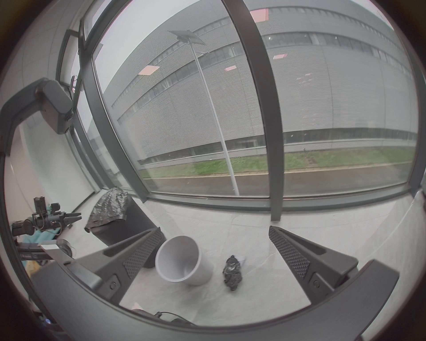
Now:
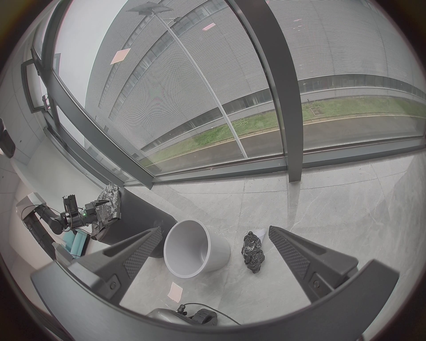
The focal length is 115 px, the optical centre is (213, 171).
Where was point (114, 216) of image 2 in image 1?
[120, 217]
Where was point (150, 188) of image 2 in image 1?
[143, 201]
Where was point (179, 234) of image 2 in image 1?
[172, 246]
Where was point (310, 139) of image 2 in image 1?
[292, 188]
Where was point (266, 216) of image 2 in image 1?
[248, 246]
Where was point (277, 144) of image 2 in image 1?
[266, 187]
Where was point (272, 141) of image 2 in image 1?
[263, 184]
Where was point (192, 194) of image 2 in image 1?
[185, 217]
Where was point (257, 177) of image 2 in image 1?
[244, 213]
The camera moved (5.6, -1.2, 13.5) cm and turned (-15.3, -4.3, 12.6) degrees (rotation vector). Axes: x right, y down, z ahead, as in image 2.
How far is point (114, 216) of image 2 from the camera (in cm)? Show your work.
Same point in image 1: (120, 217)
Lens distortion: too large to triangulate
Estimated depth: about 36.6 cm
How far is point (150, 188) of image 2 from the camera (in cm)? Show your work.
Same point in image 1: (143, 201)
Lens distortion: too large to triangulate
Estimated depth: about 131.6 cm
